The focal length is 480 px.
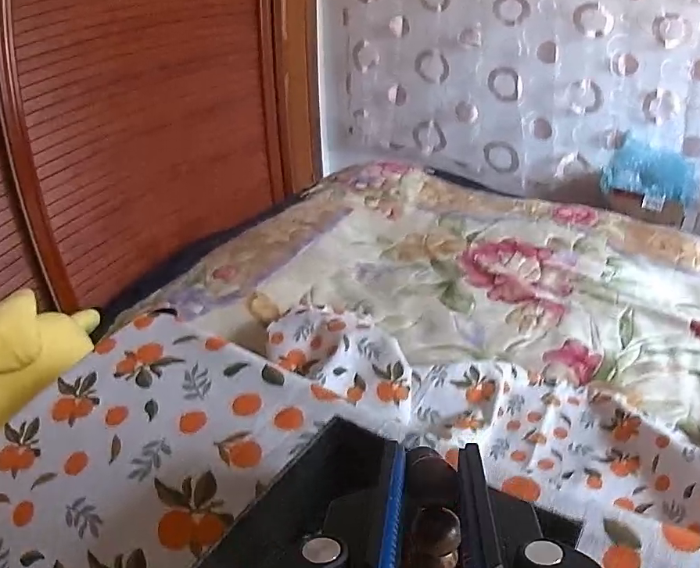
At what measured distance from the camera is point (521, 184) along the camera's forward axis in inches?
75.03

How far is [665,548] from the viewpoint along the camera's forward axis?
18.5cm

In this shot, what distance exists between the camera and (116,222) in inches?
35.99

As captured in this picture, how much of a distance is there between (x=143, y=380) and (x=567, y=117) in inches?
71.17

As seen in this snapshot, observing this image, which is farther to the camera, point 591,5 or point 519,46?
point 519,46

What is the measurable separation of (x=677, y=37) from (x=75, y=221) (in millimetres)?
1909

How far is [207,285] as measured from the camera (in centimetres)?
88.0

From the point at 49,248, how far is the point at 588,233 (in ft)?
3.912

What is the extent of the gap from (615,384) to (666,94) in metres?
1.391

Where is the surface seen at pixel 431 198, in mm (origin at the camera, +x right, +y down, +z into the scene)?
(216, -234, 1291)

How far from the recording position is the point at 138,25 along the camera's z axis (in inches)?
31.96

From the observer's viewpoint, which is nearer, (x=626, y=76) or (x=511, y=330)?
(x=511, y=330)

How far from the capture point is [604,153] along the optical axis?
5.452ft

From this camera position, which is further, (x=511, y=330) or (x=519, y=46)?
(x=519, y=46)

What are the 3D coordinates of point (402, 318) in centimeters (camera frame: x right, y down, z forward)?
(9.2, 6.1, 84.9)

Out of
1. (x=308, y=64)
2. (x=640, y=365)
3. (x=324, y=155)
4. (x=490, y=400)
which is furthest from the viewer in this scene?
(x=324, y=155)

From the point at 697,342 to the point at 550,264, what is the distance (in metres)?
0.370

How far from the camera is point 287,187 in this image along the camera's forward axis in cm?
138.5

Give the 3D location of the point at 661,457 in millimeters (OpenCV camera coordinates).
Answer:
(382, 211, 479)

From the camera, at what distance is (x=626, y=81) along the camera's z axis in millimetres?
1486

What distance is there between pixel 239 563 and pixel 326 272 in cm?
81.8

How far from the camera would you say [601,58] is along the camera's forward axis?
1490mm

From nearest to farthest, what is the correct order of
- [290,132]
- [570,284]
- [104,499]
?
1. [104,499]
2. [570,284]
3. [290,132]
